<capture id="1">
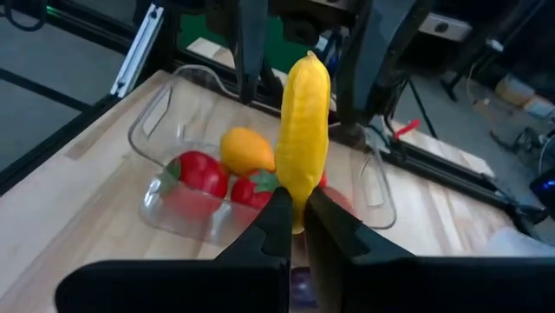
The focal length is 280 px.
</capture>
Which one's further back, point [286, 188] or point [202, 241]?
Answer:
point [202, 241]
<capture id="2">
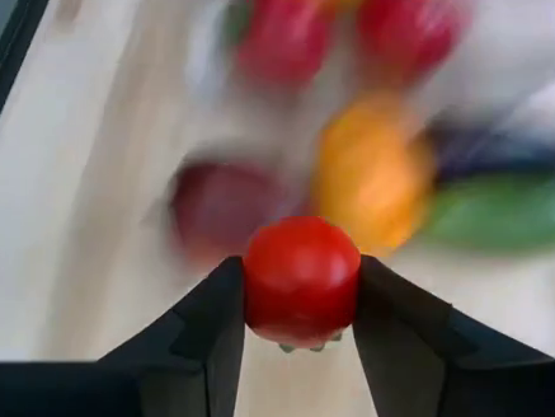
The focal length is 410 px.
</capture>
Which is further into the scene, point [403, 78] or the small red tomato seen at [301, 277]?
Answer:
point [403, 78]
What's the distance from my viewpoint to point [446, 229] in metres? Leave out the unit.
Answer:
0.236
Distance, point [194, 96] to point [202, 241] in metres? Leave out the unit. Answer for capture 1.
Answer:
0.262
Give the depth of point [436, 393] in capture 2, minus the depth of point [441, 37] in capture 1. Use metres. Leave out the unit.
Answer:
-0.090
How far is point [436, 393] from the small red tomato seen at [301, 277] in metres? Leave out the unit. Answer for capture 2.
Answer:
0.037
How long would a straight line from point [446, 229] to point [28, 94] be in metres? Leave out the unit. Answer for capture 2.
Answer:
0.272
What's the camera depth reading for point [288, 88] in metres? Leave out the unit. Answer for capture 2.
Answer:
0.281
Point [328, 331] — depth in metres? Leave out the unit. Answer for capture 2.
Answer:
0.099
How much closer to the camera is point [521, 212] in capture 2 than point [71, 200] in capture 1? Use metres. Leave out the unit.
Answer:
0.042
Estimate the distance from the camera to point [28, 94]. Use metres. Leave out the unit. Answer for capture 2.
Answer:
0.262
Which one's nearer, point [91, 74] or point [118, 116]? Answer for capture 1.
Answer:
point [118, 116]
